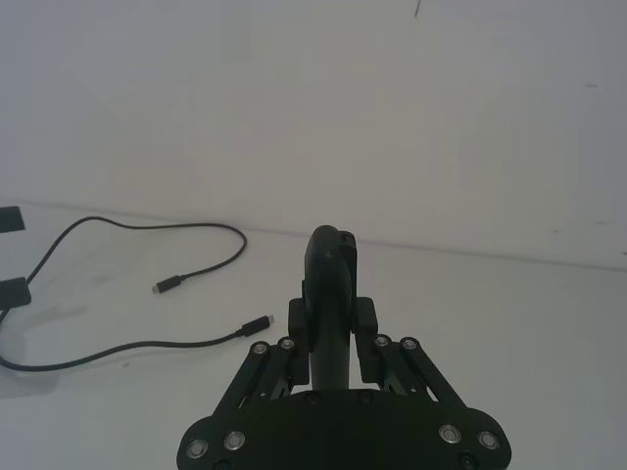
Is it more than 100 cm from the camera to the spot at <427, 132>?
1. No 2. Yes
1.
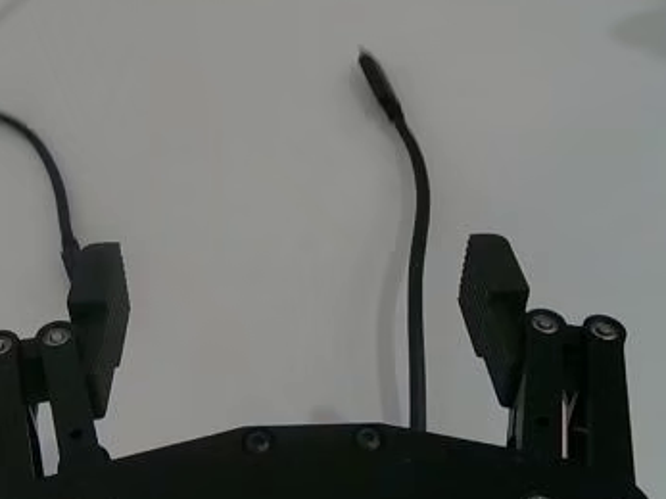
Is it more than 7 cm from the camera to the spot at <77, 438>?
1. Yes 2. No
1.
